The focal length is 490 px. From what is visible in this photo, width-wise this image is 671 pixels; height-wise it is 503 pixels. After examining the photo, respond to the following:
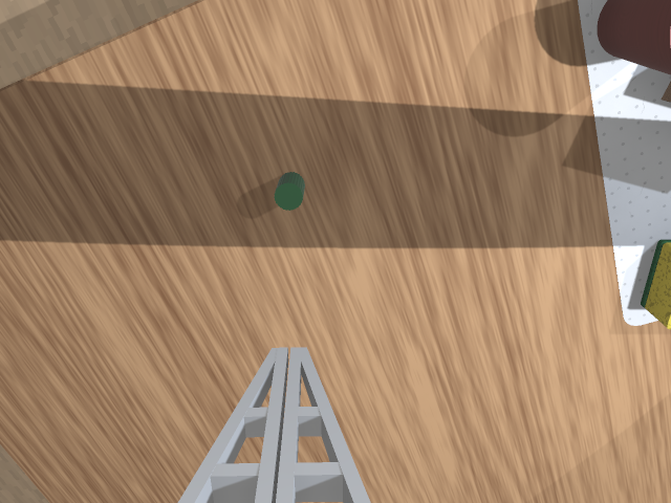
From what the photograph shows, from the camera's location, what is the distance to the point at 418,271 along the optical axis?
429mm

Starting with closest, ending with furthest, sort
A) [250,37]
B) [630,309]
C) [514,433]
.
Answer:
[250,37] → [630,309] → [514,433]

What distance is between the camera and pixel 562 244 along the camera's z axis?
1.376 feet

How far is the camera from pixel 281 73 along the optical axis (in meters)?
0.36

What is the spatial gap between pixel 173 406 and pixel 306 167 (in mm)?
284

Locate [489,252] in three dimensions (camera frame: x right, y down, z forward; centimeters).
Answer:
(13.1, 0.0, 42.1)

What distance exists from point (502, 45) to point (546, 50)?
0.03 m

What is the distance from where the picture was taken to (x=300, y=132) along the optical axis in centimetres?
37.8

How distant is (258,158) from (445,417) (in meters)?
0.32

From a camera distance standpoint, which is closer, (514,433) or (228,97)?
(228,97)

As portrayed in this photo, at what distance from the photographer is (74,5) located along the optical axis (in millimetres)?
1152

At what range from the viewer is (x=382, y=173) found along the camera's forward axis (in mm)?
392

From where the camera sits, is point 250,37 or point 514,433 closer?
point 250,37

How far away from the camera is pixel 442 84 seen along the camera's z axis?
365mm

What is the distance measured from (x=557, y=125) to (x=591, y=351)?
22.0 centimetres

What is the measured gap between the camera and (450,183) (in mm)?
396

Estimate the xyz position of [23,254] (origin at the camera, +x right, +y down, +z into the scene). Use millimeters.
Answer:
(-275, 2, 418)

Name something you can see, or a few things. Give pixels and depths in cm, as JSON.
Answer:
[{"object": "cap", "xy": [289, 191], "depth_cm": 36.4}]
